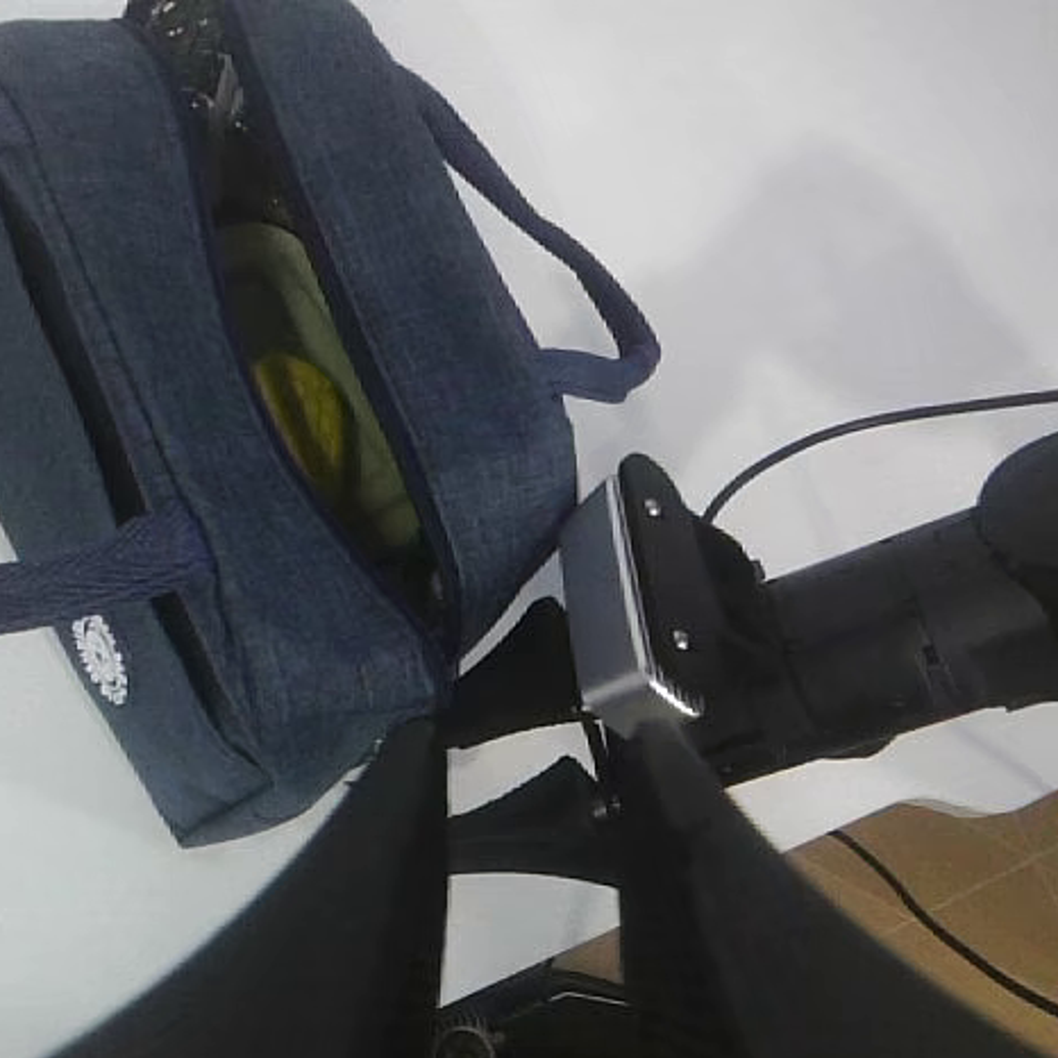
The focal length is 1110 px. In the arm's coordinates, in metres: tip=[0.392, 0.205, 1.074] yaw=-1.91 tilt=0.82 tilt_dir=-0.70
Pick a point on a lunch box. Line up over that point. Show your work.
Lunch box: at (278, 287)
Where the gripper would land: (204, 922)
Error right in the image ≈ -0.009 m, ignoring height (the point only appears right of the landing spot because of the viewpoint)
Error up in the image ≈ 0.204 m
Image right, in the arm's axes = (cos(yaw), sin(yaw)) = (cos(-1.91), sin(-1.91)) = (-0.333, -0.943)
Image up, in the arm's axes = (-sin(yaw), cos(yaw)) = (0.943, -0.333)
Move = error right × image right + error up × image up = -0.009 × (-0.333, -0.943) + 0.204 × (0.943, -0.333) = (0.195, -0.059) m
Goal = tip + move = (0.392, 0.205) + (0.195, -0.059) = (0.587, 0.146) m
Length of the move = √(0.195² + (-0.059)²) = 0.204 m
Lined up before moving (within 0.02 m)? 0.204 ≥ 0.02, so no
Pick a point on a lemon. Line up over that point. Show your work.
Lemon: at (309, 414)
Where the gripper would land: (204, 922)
Error right in the image ≈ 0.004 m
Error up in the image ≈ 0.151 m
Image right, in the arm's axes = (cos(yaw), sin(yaw)) = (cos(-1.91), sin(-1.91)) = (-0.333, -0.943)
Image up, in the arm's axes = (-sin(yaw), cos(yaw)) = (0.943, -0.333)
Move = error right × image right + error up × image up = 0.004 × (-0.333, -0.943) + 0.151 × (0.943, -0.333) = (0.141, -0.054) m
Goal = tip + move = (0.392, 0.205) + (0.141, -0.054) = (0.533, 0.151) m
Length of the move = √(0.141² + (-0.054)²) = 0.151 m
Lined up before moving (within 0.02 m)? 0.151 ≥ 0.02, so no
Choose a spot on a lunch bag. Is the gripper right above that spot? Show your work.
Lunch bag: at (221, 432)
Where the gripper would land: (204, 922)
Error right in the image ≈ -0.028 m
Error up in the image ≈ 0.104 m
Image right, in the arm's axes = (cos(yaw), sin(yaw)) = (cos(-1.91), sin(-1.91)) = (-0.333, -0.943)
Image up, in the arm's axes = (-sin(yaw), cos(yaw)) = (0.943, -0.333)
Move = error right × image right + error up × image up = -0.028 × (-0.333, -0.943) + 0.104 × (0.943, -0.333) = (0.107, -0.008) m
Goal = tip + move = (0.392, 0.205) + (0.107, -0.008) = (0.499, 0.197) m
Length of the move = √(0.107² + (-0.008)²) = 0.107 m
Lined up (within 0.02 m)? 0.107 ≥ 0.02, so no
